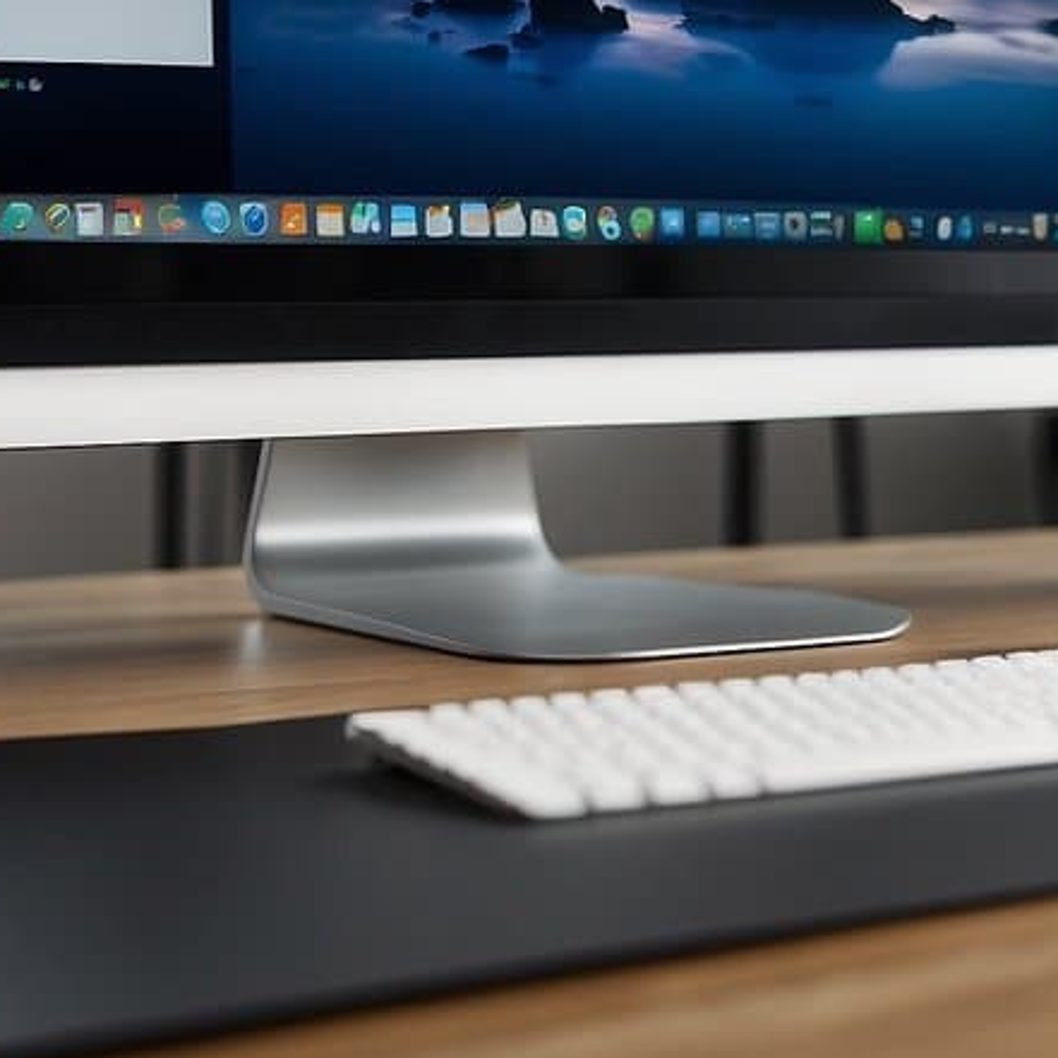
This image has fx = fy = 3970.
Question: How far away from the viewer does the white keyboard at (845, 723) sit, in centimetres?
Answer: 132

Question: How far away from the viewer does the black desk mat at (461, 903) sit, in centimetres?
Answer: 115

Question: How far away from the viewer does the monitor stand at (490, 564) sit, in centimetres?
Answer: 178

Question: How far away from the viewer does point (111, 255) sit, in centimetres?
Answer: 156

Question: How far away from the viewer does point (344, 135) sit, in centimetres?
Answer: 162

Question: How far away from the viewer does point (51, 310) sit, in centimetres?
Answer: 155

